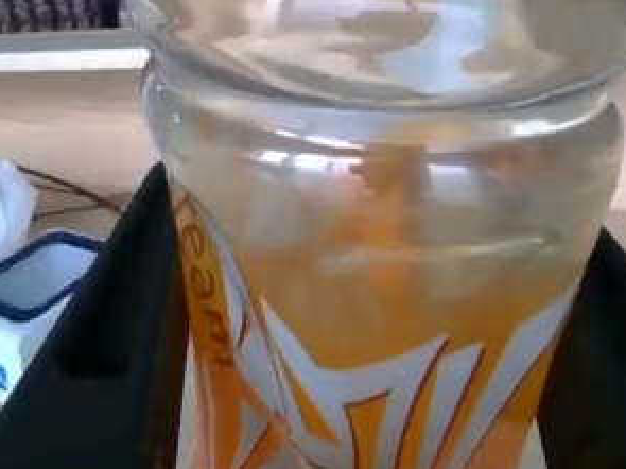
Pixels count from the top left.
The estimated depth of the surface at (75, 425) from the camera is 7.4 centimeters.
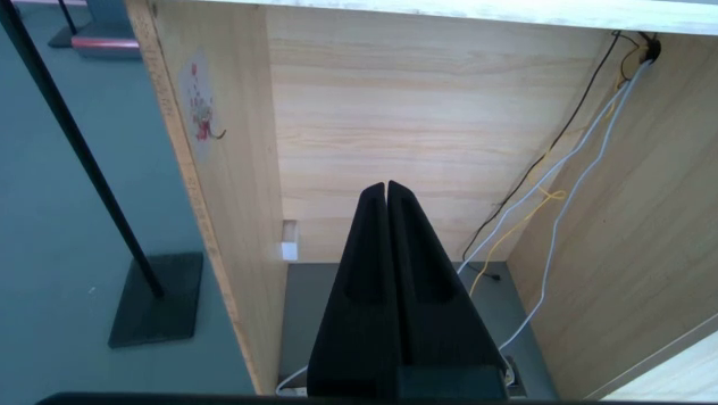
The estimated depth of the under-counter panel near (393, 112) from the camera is 83.3 centimeters.
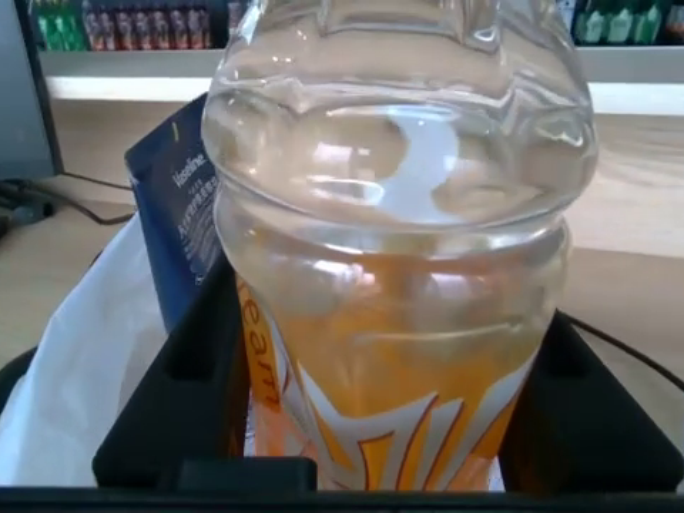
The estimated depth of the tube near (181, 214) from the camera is 17.7 centimeters.
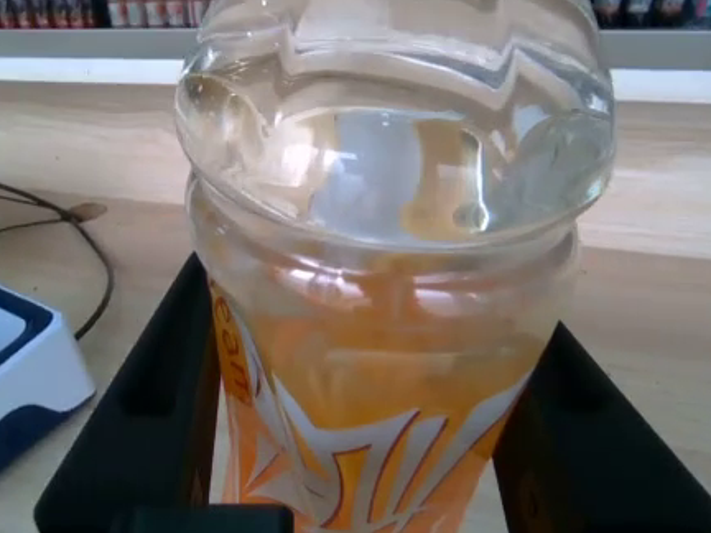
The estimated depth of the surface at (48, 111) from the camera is 54.0 centimeters.
